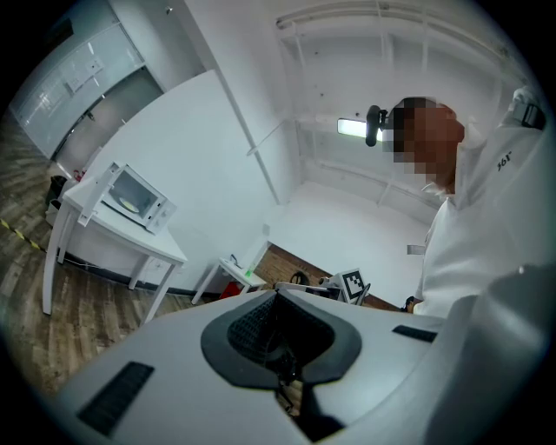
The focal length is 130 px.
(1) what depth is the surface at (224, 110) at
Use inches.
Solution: 42.7 in.
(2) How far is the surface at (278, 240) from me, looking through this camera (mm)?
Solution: 2508 mm.
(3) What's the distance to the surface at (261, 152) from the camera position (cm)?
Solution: 171.7 cm.
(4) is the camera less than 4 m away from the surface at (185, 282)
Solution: Yes.
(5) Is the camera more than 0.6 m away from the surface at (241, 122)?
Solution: Yes.
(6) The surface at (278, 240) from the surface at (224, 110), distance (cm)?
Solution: 216.3 cm.
